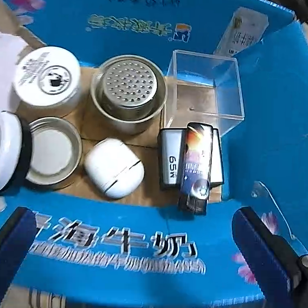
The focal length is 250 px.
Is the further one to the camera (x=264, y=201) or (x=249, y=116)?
(x=249, y=116)

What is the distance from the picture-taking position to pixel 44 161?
0.203 meters

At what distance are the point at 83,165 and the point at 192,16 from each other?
17.8 cm

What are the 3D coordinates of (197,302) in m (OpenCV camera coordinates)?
(0.026, 0.083, 0.121)

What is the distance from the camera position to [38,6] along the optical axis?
7.66 inches

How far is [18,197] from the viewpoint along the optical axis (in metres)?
0.194

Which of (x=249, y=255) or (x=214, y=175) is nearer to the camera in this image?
(x=249, y=255)

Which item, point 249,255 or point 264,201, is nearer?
point 249,255

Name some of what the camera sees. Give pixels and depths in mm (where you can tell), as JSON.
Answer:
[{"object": "white earbud case", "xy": [114, 172], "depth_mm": 215}, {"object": "perforated metal strainer cup", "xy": [128, 88], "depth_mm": 204}, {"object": "white tin", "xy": [47, 80], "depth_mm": 207}, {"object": "clear plastic box", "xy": [206, 88]}]

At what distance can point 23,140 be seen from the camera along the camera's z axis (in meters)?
0.174

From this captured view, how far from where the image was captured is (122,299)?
0.381 ft

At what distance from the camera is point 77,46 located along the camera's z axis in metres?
0.239

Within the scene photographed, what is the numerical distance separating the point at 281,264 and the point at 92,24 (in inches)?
9.64

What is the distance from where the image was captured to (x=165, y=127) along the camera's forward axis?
0.232m

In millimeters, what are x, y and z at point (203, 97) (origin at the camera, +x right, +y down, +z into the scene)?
(55, -61, 268)

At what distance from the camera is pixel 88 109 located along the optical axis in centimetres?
24.8

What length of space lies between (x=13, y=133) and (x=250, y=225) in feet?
0.558

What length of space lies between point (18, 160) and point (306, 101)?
0.242m
